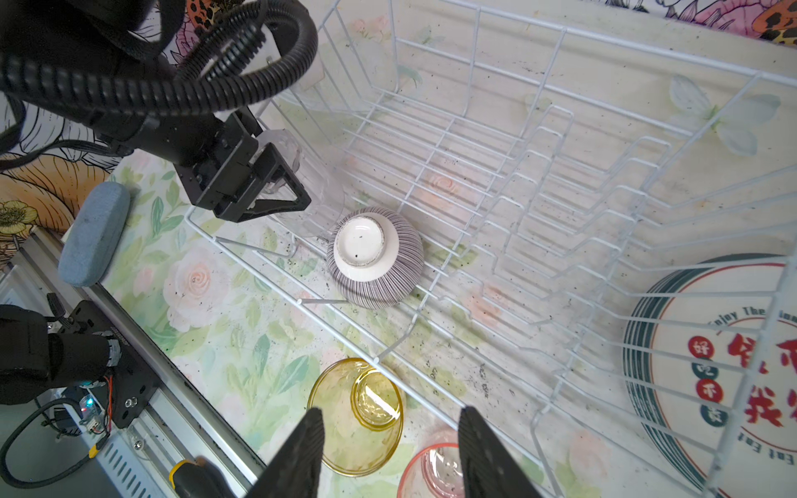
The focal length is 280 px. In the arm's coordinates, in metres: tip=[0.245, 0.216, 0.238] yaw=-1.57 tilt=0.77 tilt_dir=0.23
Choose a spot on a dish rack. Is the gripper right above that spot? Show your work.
Dish rack: pixel (560, 194)
Going straight down, the gripper lands at: (432, 371)
Offset right in the image: about 0.159 m
Offset up in the image: about 0.187 m
Image right, in the arm's axes = (cos(yaw), sin(yaw)) = (cos(-1.57), sin(-1.57)) = (0.001, -1.000)
Image up, in the arm's axes = (-sin(yaw), cos(yaw)) = (1.000, 0.001)
Move = offset right * image right + offset up * image up = 0.159 * (0.001, -1.000) + 0.187 * (1.000, 0.001) = (0.187, -0.159) m
Target = tip + move = (0.245, 0.216) + (0.187, -0.159) = (0.432, 0.057) m
Length of the move = sqrt(0.187^2 + (-0.159)^2) = 0.245 m
Lined up (within 0.02 m)? 0.245 >= 0.02, so no
